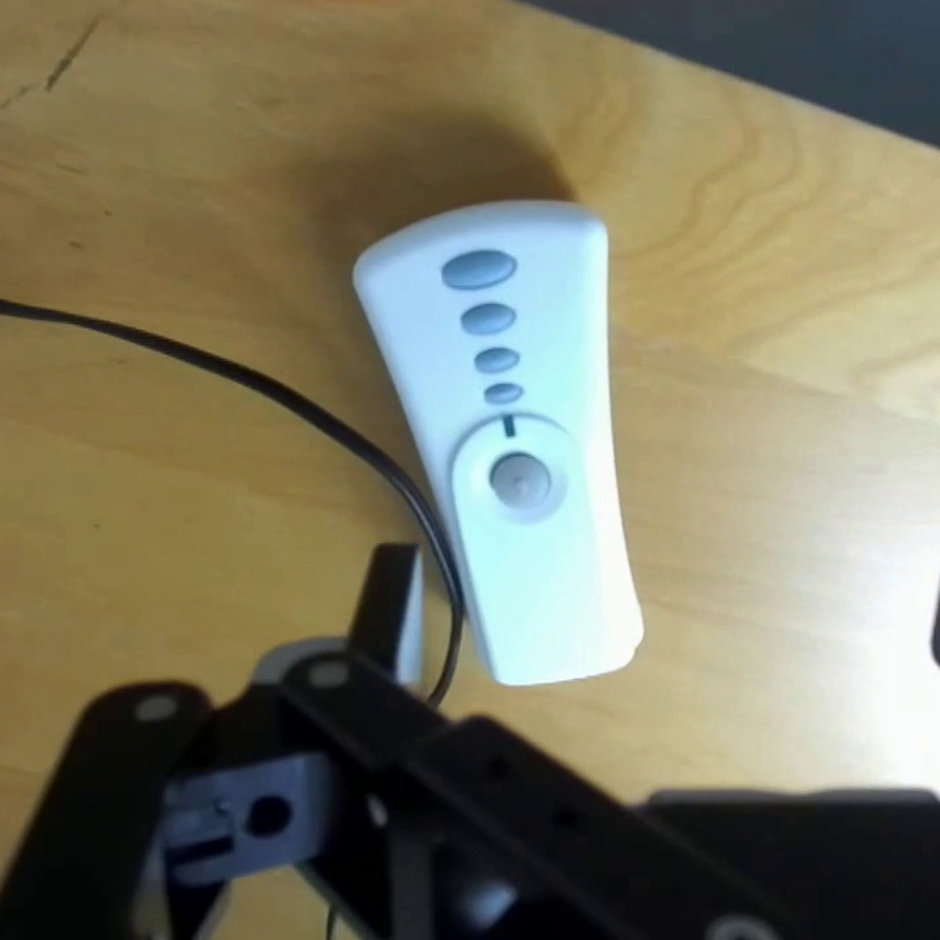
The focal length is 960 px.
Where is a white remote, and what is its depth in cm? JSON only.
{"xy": [479, 285], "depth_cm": 22.2}
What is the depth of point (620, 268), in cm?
25.2
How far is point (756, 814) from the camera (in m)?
0.093
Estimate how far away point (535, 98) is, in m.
0.237
